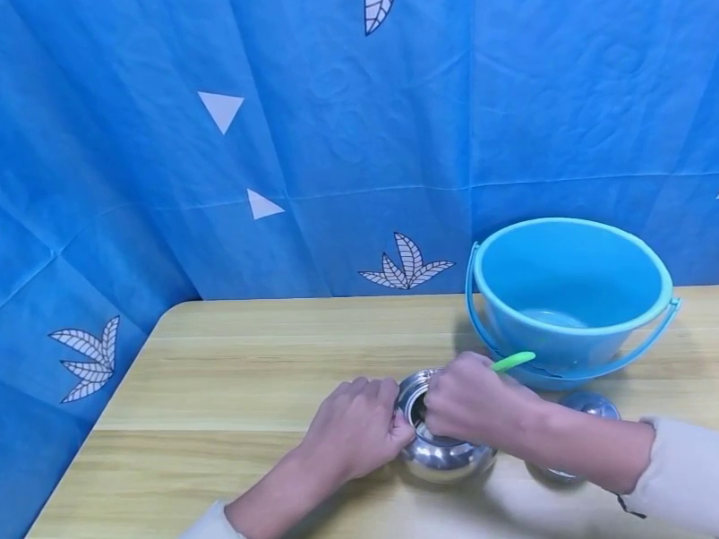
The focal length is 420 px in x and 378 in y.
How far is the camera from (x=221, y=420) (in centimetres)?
58.2

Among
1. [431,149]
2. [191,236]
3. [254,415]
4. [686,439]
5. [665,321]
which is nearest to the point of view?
[686,439]

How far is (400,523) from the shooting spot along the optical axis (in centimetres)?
44.3

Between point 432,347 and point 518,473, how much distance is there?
0.720 feet

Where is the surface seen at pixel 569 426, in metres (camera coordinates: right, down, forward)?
(0.150, 0.125, 0.285)

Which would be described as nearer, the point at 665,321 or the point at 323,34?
the point at 665,321

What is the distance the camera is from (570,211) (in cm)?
55.3

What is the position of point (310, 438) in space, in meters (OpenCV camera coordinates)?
(-0.050, 0.192, 0.427)

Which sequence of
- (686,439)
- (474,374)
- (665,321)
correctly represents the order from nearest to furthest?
(686,439), (474,374), (665,321)

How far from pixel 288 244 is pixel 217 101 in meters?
0.234

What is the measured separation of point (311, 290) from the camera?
73.0cm

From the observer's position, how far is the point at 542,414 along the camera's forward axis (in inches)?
11.65

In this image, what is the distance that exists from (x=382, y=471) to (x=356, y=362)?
17.5 centimetres

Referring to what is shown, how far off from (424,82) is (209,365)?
0.521m

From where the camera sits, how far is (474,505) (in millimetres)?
443

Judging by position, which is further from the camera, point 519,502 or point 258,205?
point 258,205

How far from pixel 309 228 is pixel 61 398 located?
0.419 meters

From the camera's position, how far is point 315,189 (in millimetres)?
577

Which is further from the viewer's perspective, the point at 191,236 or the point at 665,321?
the point at 191,236

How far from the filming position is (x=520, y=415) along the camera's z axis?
302 millimetres

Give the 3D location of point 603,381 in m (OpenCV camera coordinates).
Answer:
(0.322, 0.164, 0.525)

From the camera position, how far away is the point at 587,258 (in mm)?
539

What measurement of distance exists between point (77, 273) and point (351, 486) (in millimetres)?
497
